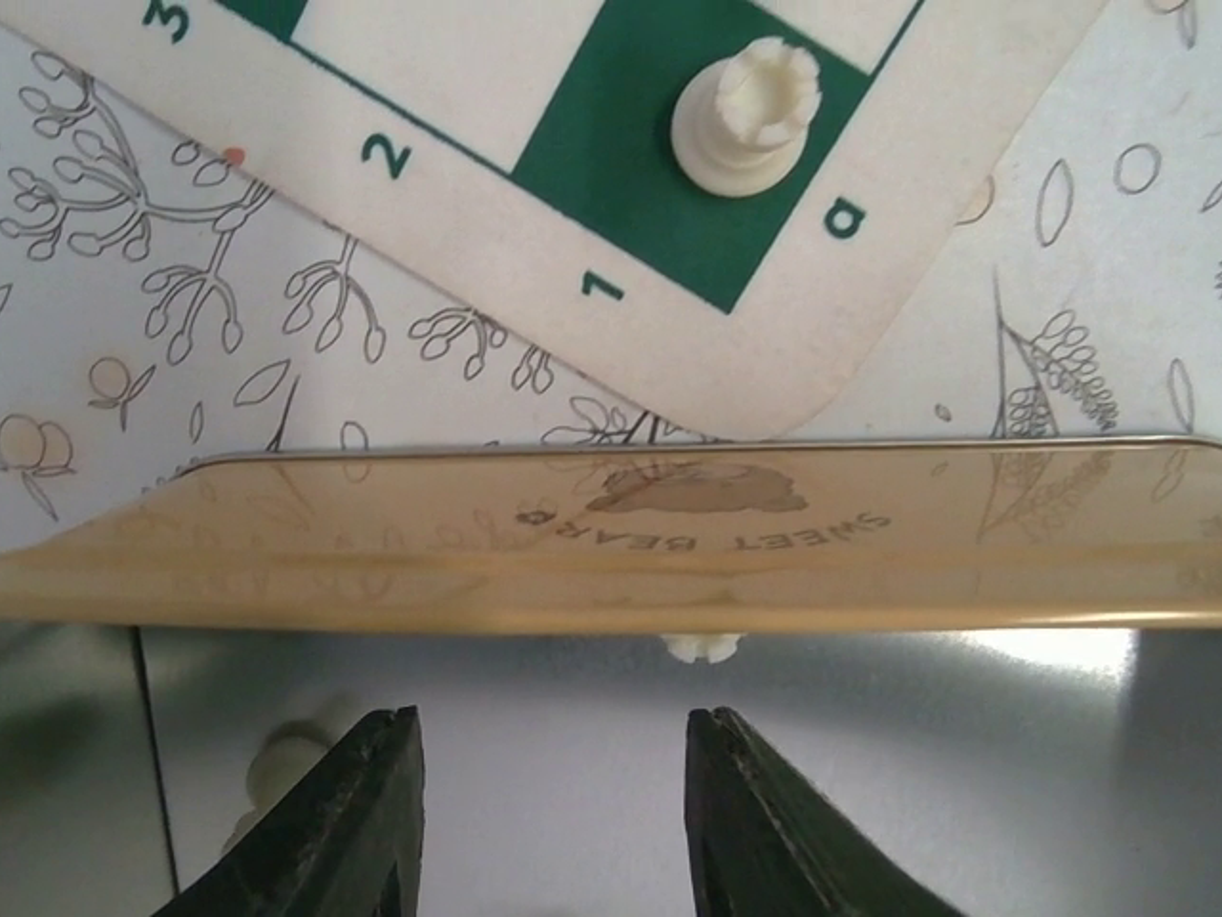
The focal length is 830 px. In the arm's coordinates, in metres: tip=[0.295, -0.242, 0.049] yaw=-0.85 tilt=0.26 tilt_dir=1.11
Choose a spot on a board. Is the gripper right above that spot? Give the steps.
Board: pixel (457, 123)
Spot straight below the gripper: (575, 628)
Error right in the picture ≈ -0.016 m
Error up in the picture ≈ 0.076 m
Picture right, in the arm's axes = (cos(yaw), sin(yaw)) = (cos(-0.85), sin(-0.85)) = (0.660, -0.751)
Picture up, in the arm's axes = (-sin(yaw), cos(yaw)) = (0.751, 0.660)
Move = error right × picture right + error up × picture up = -0.016 × (0.660, -0.751) + 0.076 × (0.751, 0.660) = (0.047, 0.062) m
Goal = tip + move = (0.295, -0.242) + (0.047, 0.062) = (0.342, -0.180) m
Length of the move = √(0.047² + 0.062²) = 0.078 m
Lined up (within 0.02 m)? 0.078 ≥ 0.02, so no
